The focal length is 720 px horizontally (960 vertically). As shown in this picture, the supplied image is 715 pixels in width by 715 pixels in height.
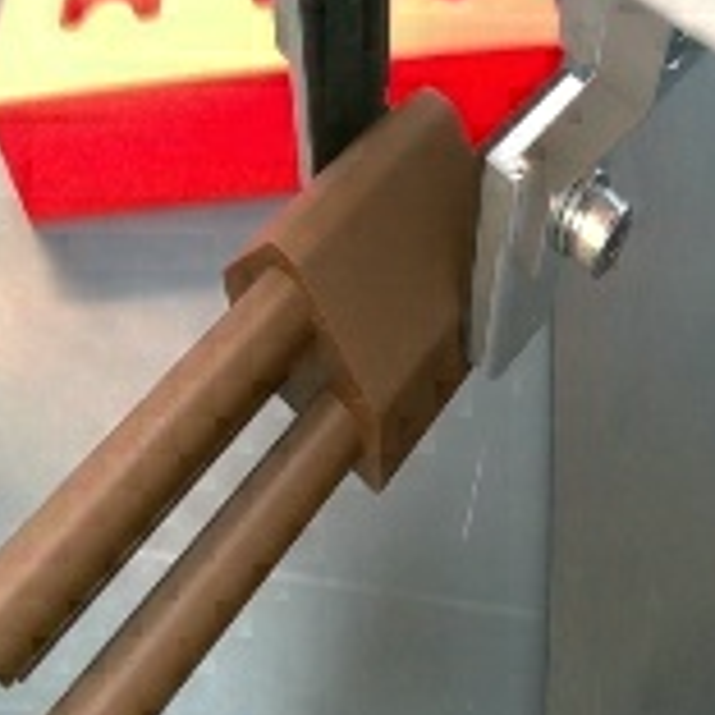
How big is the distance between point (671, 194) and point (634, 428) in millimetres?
68

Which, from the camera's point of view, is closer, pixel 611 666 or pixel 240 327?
pixel 240 327

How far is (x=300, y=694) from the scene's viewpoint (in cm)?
21.8

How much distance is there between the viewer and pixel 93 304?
11.61 inches

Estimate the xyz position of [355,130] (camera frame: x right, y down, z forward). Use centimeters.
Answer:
(0.0, -3.3, 14.1)

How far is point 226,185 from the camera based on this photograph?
0.313 meters

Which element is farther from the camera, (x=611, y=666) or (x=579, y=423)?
(x=579, y=423)

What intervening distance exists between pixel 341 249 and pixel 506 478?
0.486ft

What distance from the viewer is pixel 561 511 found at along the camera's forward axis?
0.753 feet

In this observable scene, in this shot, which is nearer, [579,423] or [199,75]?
[579,423]

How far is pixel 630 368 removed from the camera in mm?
229

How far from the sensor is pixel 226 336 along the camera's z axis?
0.114m

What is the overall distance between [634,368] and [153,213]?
0.206 meters

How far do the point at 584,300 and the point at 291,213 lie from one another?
169 millimetres

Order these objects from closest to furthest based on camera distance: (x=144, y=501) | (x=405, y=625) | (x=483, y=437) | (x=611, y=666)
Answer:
(x=144, y=501) → (x=611, y=666) → (x=405, y=625) → (x=483, y=437)

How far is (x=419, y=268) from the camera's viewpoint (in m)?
0.125

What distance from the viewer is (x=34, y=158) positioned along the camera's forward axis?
297mm

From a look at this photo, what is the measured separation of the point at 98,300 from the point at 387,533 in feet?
0.468

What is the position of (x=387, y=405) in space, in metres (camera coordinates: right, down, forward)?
(0.005, 0.006, 0.121)

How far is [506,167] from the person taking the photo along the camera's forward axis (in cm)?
10.3

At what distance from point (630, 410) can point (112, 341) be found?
19.4cm

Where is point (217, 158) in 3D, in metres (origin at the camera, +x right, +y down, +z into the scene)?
(-0.058, -0.063, 0.303)

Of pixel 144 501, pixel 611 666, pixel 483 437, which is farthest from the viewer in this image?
pixel 483 437
